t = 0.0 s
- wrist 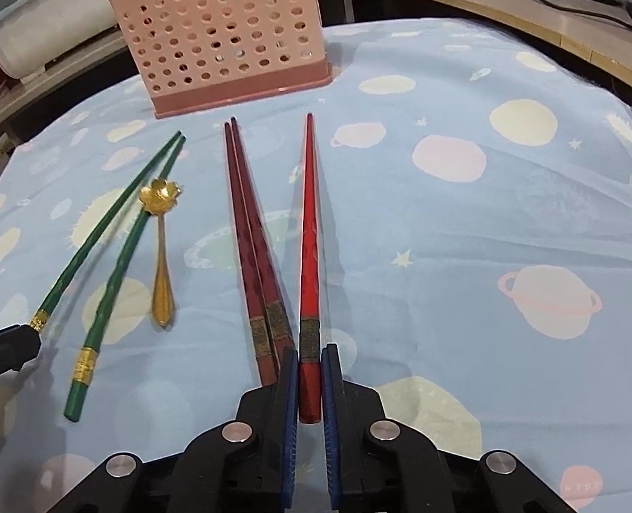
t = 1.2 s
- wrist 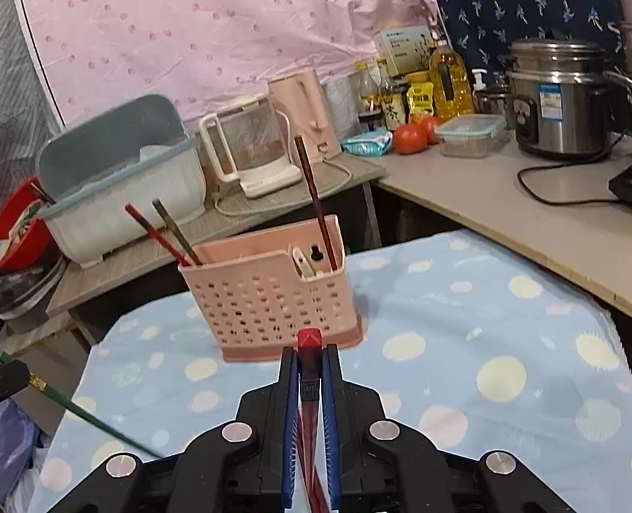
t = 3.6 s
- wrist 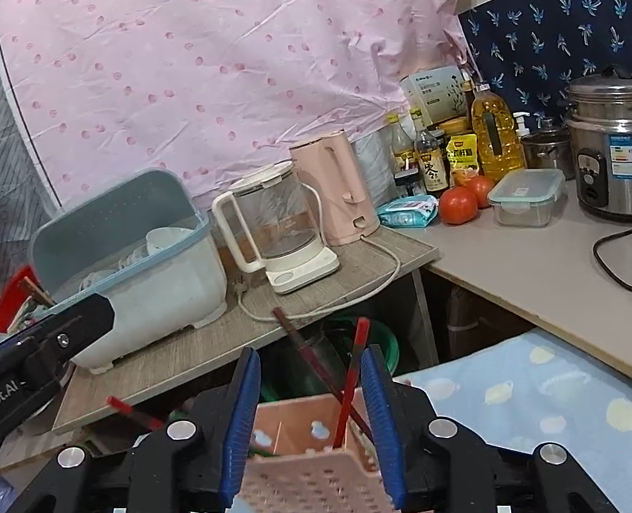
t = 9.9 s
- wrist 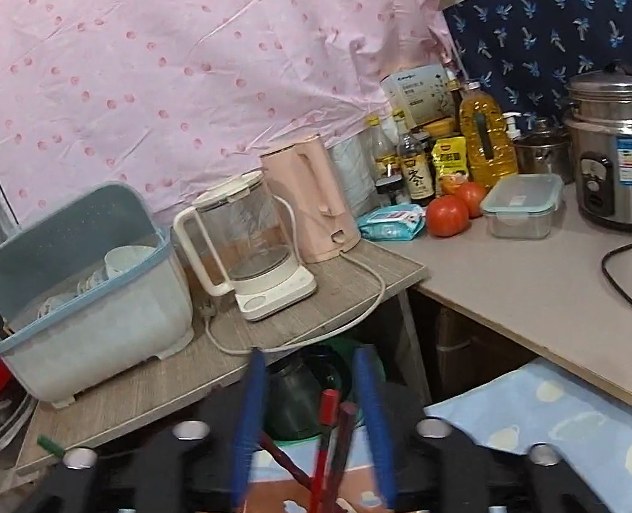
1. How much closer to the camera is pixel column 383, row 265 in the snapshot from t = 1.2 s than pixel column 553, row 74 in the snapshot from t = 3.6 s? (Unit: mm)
209 millimeters
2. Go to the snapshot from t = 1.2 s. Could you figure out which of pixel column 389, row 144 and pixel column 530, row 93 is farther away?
Pixel column 389, row 144
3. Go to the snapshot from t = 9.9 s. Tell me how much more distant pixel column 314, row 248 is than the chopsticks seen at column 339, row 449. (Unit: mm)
555 millimeters
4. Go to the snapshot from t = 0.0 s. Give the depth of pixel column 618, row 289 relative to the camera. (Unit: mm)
140 millimeters
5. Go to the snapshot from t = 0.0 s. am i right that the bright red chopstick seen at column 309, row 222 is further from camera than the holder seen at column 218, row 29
No
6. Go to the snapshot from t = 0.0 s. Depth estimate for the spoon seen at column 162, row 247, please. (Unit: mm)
211 millimeters
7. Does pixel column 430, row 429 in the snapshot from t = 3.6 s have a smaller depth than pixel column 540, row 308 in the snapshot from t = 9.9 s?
Yes
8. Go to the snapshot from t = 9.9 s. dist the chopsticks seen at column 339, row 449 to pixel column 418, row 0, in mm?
1112 millimeters
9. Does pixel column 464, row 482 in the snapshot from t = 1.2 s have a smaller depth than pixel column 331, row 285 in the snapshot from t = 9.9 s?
Yes
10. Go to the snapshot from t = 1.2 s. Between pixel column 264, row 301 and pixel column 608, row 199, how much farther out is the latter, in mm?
81 millimeters
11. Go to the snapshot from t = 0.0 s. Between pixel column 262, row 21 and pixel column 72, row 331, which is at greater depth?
Pixel column 262, row 21
